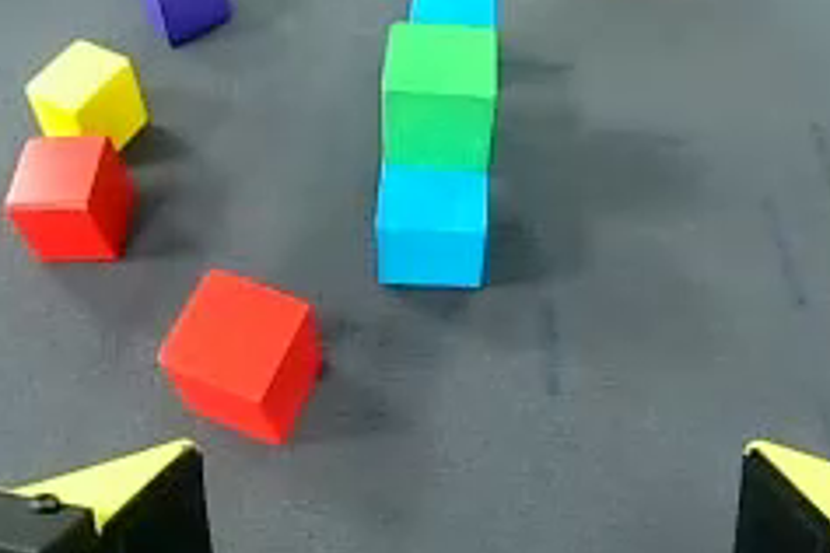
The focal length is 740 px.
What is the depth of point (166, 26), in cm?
27.4
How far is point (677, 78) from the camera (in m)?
0.29
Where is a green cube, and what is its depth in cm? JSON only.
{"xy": [443, 71], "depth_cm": 19.2}
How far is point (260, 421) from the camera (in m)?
0.17
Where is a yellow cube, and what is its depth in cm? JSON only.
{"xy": [82, 96], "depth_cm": 21.8}
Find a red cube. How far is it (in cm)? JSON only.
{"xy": [68, 201], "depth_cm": 19.1}
